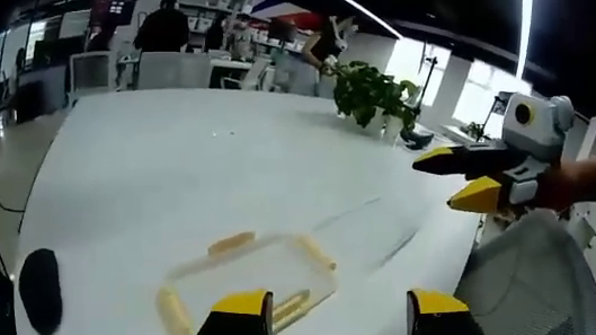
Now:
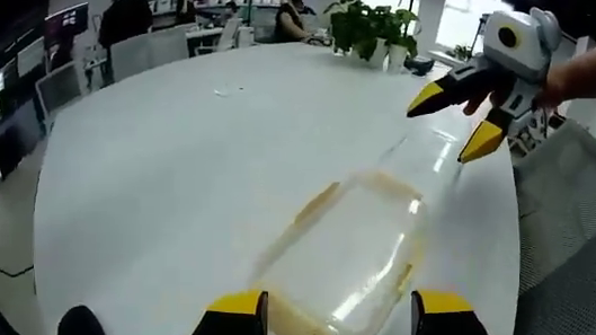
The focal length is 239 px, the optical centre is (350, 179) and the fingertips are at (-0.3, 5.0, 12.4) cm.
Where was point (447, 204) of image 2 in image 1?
[364, 277]
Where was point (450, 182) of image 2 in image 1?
[378, 259]
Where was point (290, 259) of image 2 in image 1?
[197, 279]
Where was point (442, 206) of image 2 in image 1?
[354, 279]
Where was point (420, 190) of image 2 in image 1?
[337, 261]
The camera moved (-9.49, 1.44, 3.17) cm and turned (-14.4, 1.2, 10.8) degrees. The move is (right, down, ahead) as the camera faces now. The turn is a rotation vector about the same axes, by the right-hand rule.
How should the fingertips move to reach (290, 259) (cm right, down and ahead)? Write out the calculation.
Match in image 1: (197, 279)
Lens distortion: too large to triangulate
Depth: about 18.8 cm
Right of the camera: about -5.1 cm
Down from the camera: about 6.7 cm
Offset = (right, down, depth) - fingertips = (-5.1, 6.7, 18.8) - (-0.3, 5.0, 12.4) = (-4.8, 1.7, 6.4) cm
Between the fingers? no
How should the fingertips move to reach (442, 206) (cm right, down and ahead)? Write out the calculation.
Match in image 1: (354, 279)
Lens distortion: small
With the camera's turn undone = (354, 279) rotated by (14.4, -1.2, -10.8) degrees = (361, 212)
Disparity in x = 361 - 442 = -81 px
Pixels from centre = 361 - 350 = 11 px
Depth = (focal length * move right - pixels from centre * move ahead) / disparity = (239 * (-9.49) - 11 * 3.17) / (-81) = (-2268.11 - 34.87) / (-81) = -2302.98 / (-81) = 28.4 cm
Right of the camera: about 11.5 cm
Down from the camera: about 3.4 cm
Offset = (right, down, depth) - fingertips = (11.5, 3.4, 28.4) - (-0.3, 5.0, 12.4) = (11.8, -1.6, 16.0) cm
Between the fingers? no
